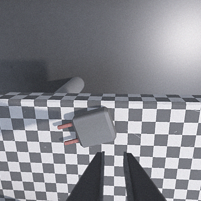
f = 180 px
(1) What depth would a depth sensor at the camera report for the spot at (162, 90)? Answer in a sentence.
Solution: The z-distance from the camera to the spot at (162, 90) is 1092 mm.
(2) So how far away from us is the plug located at (92, 127) in this picture? Answer in a sentence.
Solution: From the lens, the plug located at (92, 127) is about 178 mm away.
(3) I need to know which is nearer the camera, the spot at (81, 13) or the spot at (51, 87). Answer in a sentence.
Solution: In this photo, of the spot at (81, 13) and the spot at (51, 87), the one closer to the camera is the spot at (81, 13).
(4) Report the depth value at the spot at (89, 80). Answer in a sentence.
Solution: The spot at (89, 80) sits 1120 mm from the camera.
(5) Depth check: which is nearer the camera, the spot at (44, 34) or the spot at (33, 122)? Answer in a sentence.
Solution: Of the spot at (33, 122) and the spot at (44, 34), the one nearer the lens is the spot at (33, 122).
(6) please estimate depth for the spot at (168, 161)
Answer in a sentence.
Solution: The z-distance from the camera to the spot at (168, 161) is 200 mm.
(7) Calculate the distance from the spot at (44, 34) to the plug located at (92, 127). Answer in a sentence.
Solution: The distance separating the spot at (44, 34) and the plug located at (92, 127) is roughly 1021 mm.
(8) Calculate the distance from the spot at (51, 87) to the spot at (162, 90). Answer in a sentence.
Solution: The segment joining the spot at (51, 87) and the spot at (162, 90) has a length of 677 mm.
